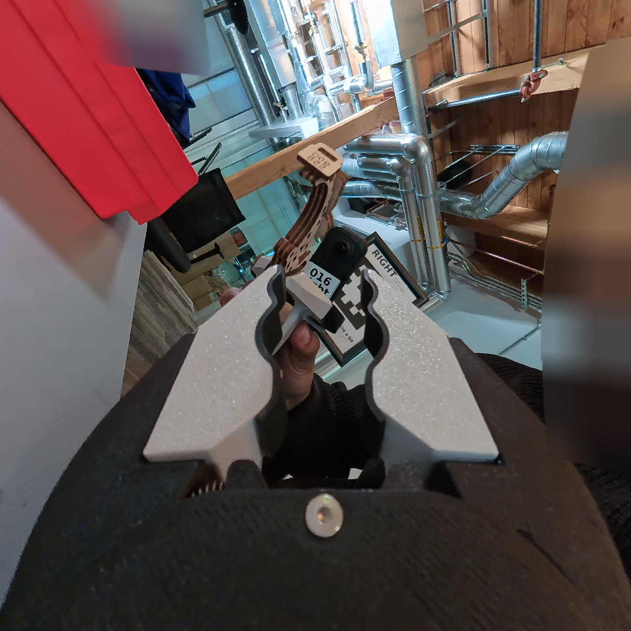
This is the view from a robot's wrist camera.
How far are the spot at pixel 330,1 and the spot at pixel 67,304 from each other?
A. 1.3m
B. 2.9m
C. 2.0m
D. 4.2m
D
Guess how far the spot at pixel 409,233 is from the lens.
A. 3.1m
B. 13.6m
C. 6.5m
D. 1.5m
A
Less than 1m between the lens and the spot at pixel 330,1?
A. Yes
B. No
B
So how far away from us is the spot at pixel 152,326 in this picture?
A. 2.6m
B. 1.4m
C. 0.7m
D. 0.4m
A
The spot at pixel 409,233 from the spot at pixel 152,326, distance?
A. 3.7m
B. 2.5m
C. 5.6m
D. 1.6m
B
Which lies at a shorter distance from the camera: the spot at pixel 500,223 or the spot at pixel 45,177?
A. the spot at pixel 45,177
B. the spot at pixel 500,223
A
